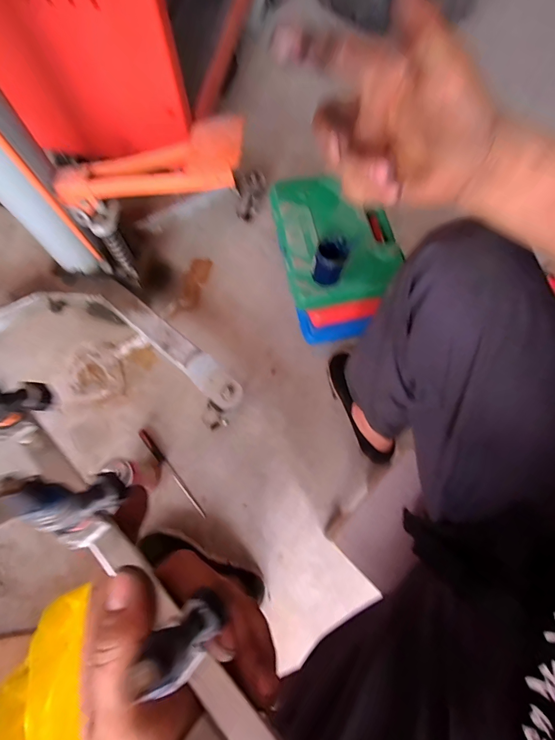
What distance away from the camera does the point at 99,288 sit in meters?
0.722

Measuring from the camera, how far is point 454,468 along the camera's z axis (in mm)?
377

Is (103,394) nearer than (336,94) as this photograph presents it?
No

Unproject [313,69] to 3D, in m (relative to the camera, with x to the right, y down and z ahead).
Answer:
(0.024, -0.200, 0.231)

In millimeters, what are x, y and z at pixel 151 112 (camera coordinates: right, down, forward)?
(-243, -495, 667)

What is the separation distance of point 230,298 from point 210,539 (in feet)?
1.825

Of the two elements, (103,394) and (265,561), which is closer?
(265,561)

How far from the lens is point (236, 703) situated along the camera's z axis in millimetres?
159

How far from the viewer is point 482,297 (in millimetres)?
321

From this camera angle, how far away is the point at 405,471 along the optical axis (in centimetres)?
56.7

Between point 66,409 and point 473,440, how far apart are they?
78.5 centimetres

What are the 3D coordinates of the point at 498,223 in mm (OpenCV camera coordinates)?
(182, -120, 286)

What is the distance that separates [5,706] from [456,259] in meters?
0.844

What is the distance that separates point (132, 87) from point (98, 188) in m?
0.229

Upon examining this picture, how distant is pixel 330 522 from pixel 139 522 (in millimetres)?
590

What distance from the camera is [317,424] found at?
0.788 metres

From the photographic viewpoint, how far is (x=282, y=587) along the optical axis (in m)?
0.669

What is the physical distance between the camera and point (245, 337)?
2.823ft

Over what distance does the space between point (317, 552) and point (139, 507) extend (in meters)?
0.594

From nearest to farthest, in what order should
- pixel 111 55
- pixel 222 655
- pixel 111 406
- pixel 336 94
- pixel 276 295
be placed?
1. pixel 222 655
2. pixel 336 94
3. pixel 111 55
4. pixel 111 406
5. pixel 276 295

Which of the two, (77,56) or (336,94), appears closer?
(336,94)

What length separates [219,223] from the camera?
2.950 ft

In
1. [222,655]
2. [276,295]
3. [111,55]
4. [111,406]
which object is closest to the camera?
[222,655]
